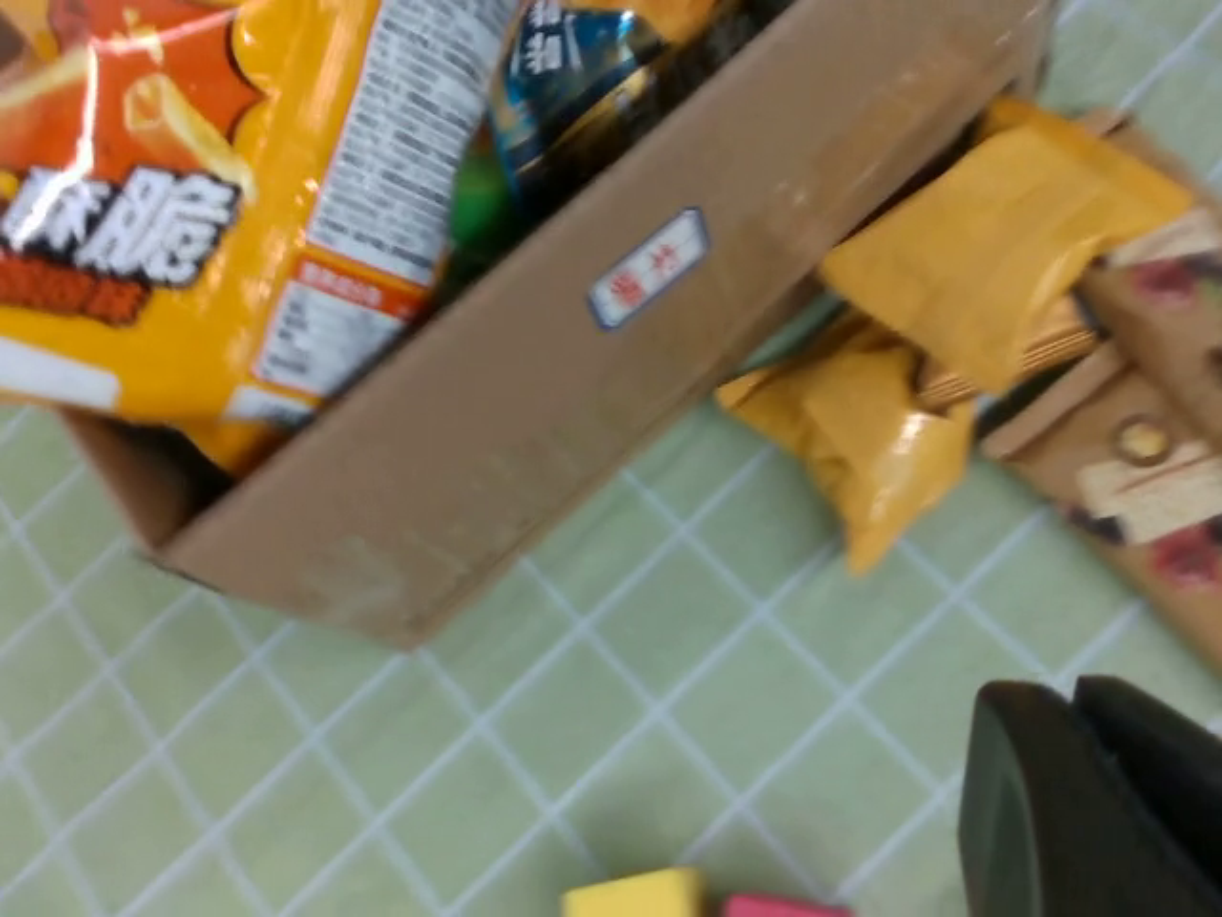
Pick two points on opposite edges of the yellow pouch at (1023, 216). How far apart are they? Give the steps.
True size ≈ 9.3 cm
Opposite edges: (904, 335), (1101, 140)
Apparent size = √((1101 − 904)² + (335 − 140)²) = 277 px
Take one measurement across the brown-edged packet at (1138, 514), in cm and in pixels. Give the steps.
True size ≈ 4.7 cm
Opposite edges: (1101, 555), (1203, 444)
Apparent size = √((1203 − 1101)² + (555 − 444)²) = 151 px
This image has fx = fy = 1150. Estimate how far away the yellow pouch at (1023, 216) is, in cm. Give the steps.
Depth = focal length × true size / apparent size = 1150 × 9.3 / 277 = 38.6 cm
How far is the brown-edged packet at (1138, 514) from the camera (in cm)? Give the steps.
Depth = focal length × true size / apparent size = 1150 × 4.7 / 151 = 35.8 cm
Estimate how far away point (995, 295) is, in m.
0.36
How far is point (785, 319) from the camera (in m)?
0.42
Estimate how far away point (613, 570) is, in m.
0.42
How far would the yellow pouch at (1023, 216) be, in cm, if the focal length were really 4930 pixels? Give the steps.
Depth = focal length × true size / apparent size = 4930 × 9.3 / 277 = 165.5 cm
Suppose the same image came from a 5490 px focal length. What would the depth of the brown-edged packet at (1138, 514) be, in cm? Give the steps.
Depth = focal length × true size / apparent size = 5490 × 4.7 / 151 = 170.9 cm
